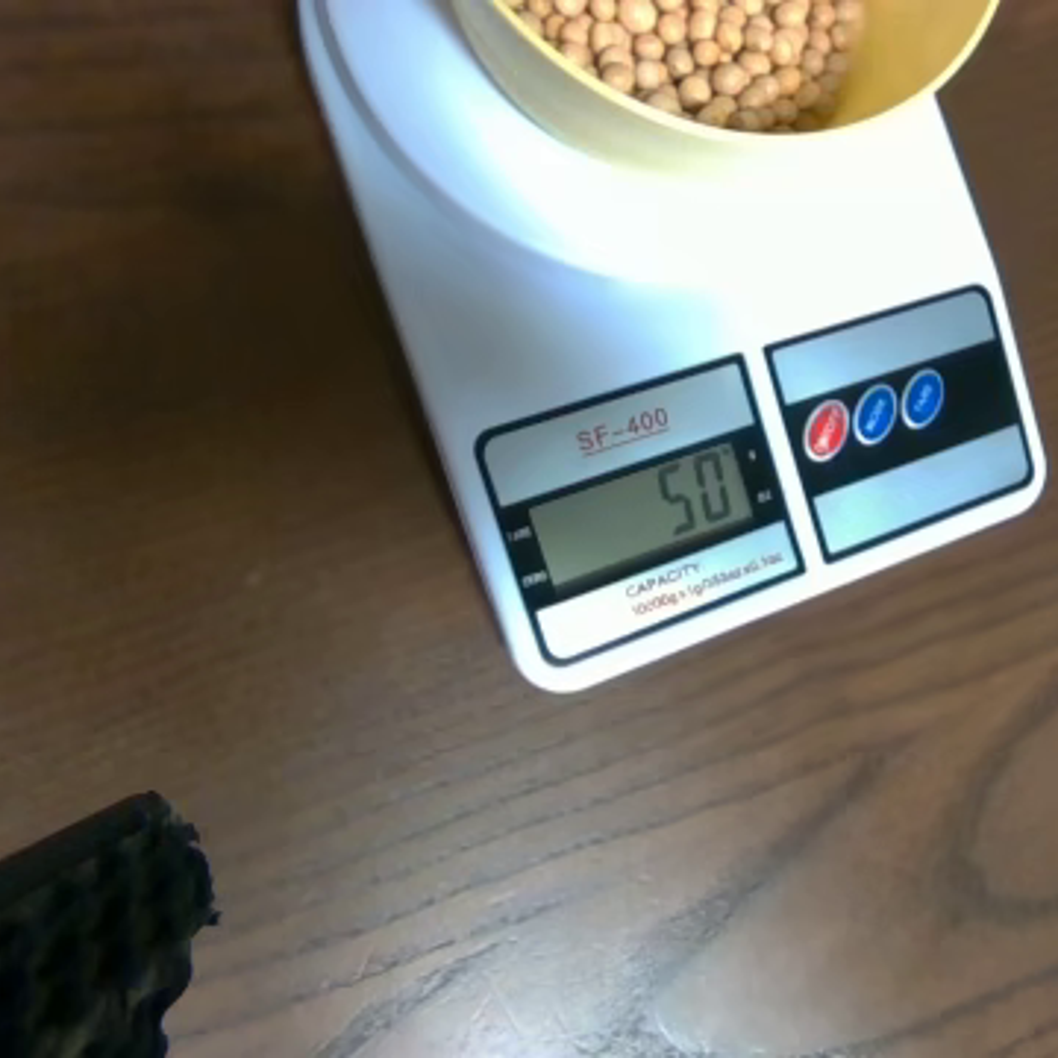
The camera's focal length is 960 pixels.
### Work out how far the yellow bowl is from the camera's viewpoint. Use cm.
16.5 cm

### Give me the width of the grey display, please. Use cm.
1.8 cm

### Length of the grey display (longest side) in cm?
5.0 cm

